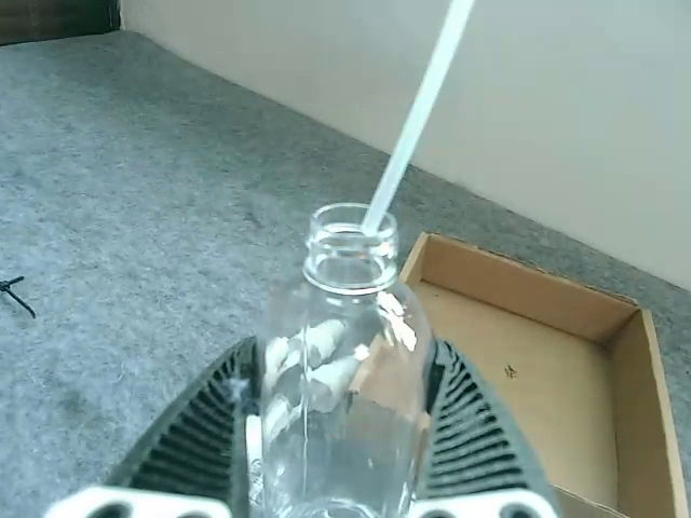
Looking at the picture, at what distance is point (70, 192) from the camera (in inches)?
14.64

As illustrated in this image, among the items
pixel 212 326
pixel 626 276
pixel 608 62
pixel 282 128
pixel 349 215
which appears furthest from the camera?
pixel 282 128

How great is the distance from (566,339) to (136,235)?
30.9 centimetres

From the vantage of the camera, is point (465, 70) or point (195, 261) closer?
point (195, 261)

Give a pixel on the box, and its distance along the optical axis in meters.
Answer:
(540, 357), 0.319 meters

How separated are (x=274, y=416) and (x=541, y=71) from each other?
1.273ft

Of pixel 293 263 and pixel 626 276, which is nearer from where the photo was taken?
pixel 293 263

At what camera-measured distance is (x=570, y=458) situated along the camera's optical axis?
264mm

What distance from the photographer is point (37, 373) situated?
0.251 meters

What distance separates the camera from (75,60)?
1.840ft

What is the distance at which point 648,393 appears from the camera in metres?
0.267

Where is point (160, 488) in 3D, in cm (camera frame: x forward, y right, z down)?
(7.7, -3.1, 3.6)

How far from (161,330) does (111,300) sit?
1.59 inches

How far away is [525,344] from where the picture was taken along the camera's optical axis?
0.325 m

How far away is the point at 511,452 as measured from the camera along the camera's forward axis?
85mm

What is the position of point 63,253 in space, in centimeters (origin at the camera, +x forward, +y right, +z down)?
(32.2, -19.4, -0.4)

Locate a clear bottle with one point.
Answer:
(343,368)

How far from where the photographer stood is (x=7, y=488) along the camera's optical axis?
207mm

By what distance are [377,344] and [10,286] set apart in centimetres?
28.0
